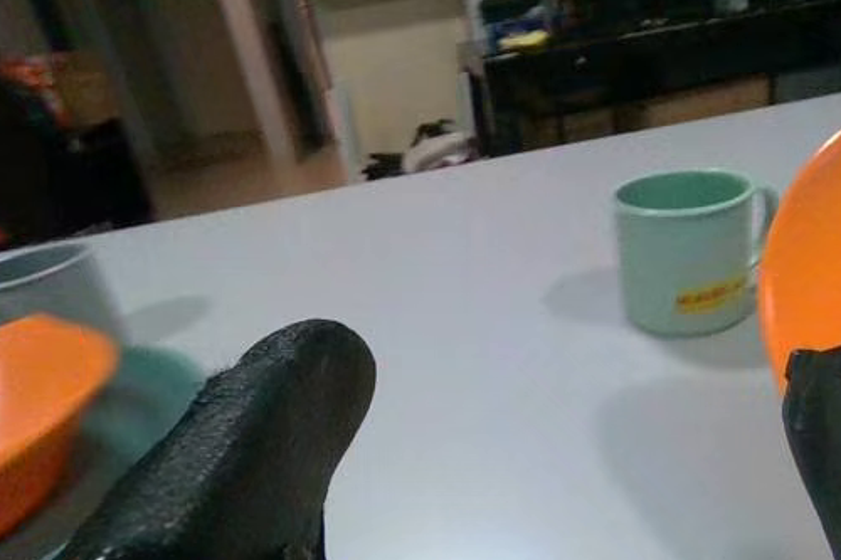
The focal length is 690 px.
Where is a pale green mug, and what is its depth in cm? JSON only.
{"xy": [693, 251], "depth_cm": 38.9}
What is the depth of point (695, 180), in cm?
42.3
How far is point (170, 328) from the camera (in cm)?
53.7
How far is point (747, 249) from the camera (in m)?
0.402
